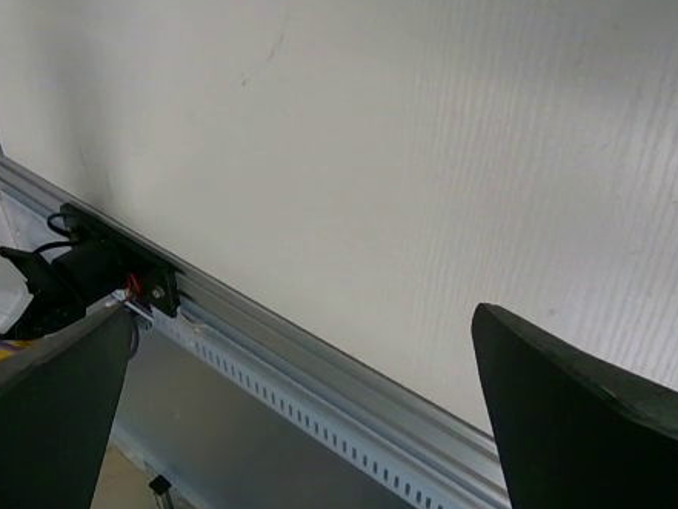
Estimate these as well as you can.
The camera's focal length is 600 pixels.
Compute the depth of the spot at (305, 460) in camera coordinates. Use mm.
602mm from the camera.
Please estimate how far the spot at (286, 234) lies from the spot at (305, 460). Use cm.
roughly 26.6cm
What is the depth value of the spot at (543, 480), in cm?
The spot at (543, 480) sits about 11.0cm away.
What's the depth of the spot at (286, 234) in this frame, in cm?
45.6cm.
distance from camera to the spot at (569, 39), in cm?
Roughly 26.7cm.
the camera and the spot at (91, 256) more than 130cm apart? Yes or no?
No
